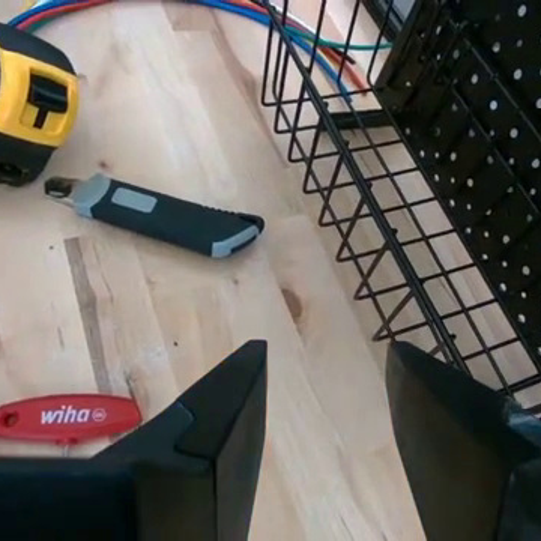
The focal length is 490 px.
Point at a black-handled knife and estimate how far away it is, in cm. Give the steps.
Location: (199, 227)
Edges: (46, 186), (252, 241)
Span in pixels = √((252 − 46)² + (241 − 186)²) = 213 px
Actual span ≈ 14.9 cm
Depth = focal length × actual span ÷ span in pixels = 490 × 14.9 ÷ 213 = 34.3 cm
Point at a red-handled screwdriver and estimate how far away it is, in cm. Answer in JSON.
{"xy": [62, 420], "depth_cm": 25.8}
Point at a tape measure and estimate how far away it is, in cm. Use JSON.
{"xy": [12, 83], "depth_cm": 28.3}
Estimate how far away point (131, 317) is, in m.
0.31
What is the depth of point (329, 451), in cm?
29.8
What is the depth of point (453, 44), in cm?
33.6
